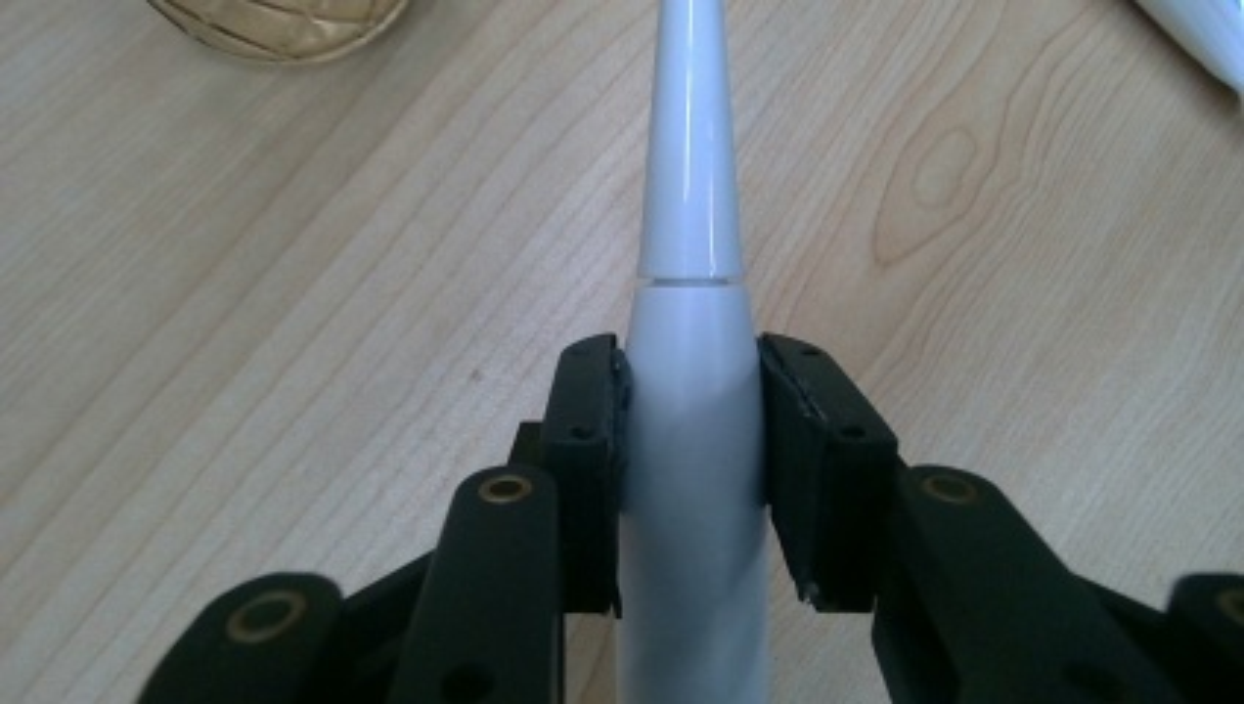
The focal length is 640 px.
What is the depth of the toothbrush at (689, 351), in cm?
9.1
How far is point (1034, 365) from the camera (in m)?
0.154
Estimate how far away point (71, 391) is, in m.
0.144
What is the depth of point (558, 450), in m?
0.073
